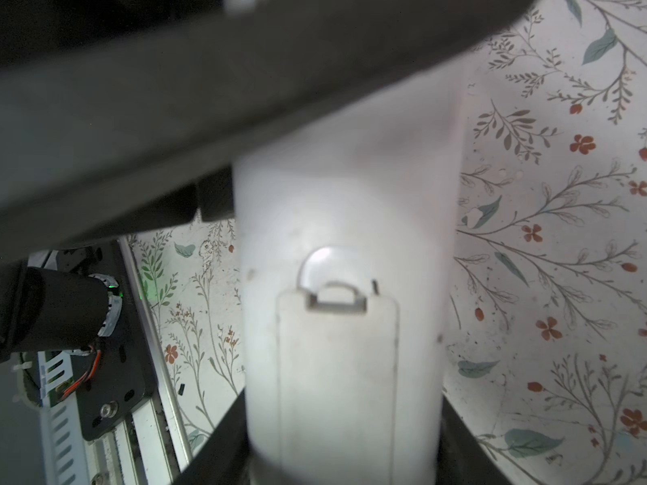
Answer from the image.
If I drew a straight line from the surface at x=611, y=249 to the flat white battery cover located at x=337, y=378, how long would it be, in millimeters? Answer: 223 millimeters
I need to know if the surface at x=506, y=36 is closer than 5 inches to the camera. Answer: no
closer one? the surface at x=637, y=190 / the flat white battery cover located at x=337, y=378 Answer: the flat white battery cover located at x=337, y=378
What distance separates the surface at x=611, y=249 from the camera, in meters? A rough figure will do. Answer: 0.17 meters
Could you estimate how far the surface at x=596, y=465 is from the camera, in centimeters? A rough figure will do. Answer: 15 centimeters
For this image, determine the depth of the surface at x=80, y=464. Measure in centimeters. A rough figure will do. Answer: 25 centimeters
